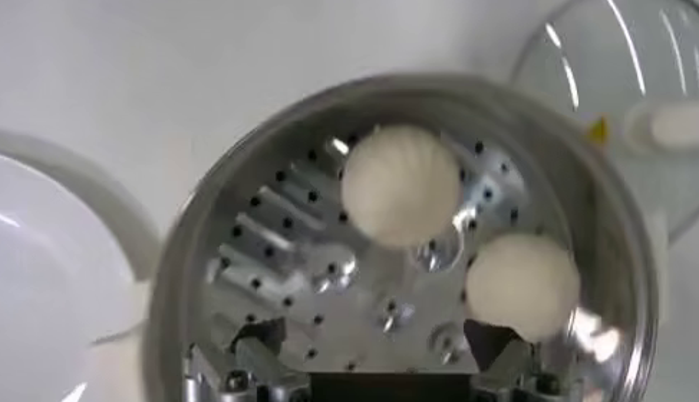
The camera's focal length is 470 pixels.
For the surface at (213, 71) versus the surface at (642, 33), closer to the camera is the surface at (213, 71).
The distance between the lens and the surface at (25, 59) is forty centimetres.
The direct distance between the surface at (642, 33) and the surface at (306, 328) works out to forty-seven centimetres.
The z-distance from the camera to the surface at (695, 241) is fifty-four centimetres.
